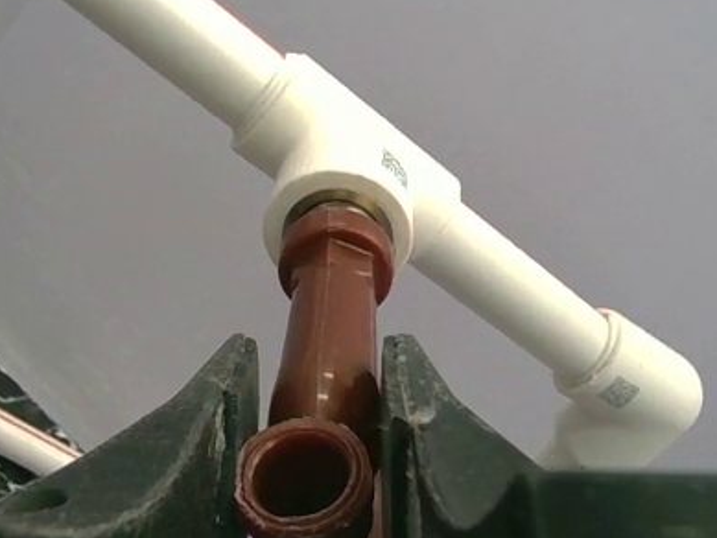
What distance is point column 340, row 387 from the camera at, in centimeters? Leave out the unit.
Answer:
14.1
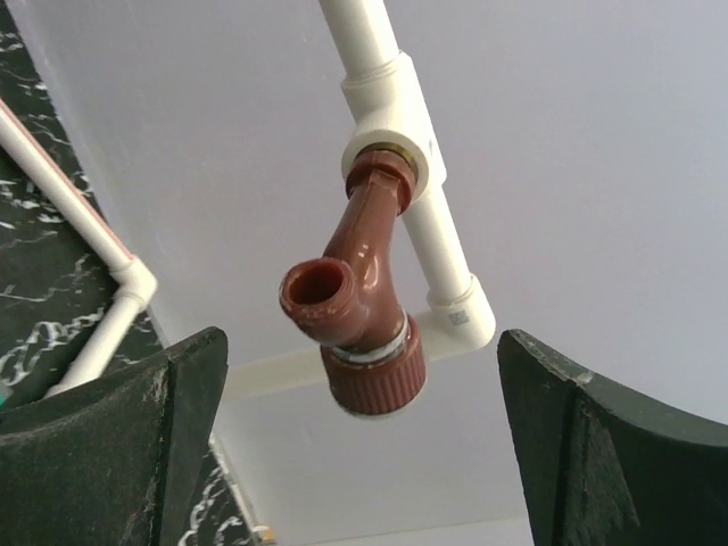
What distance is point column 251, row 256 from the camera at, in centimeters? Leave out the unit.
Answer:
58.6
